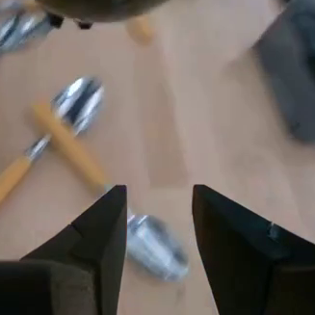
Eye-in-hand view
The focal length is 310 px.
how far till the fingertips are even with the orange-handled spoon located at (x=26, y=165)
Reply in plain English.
Still 128 millimetres.
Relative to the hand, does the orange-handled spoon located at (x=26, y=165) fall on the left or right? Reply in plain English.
Looks like left.
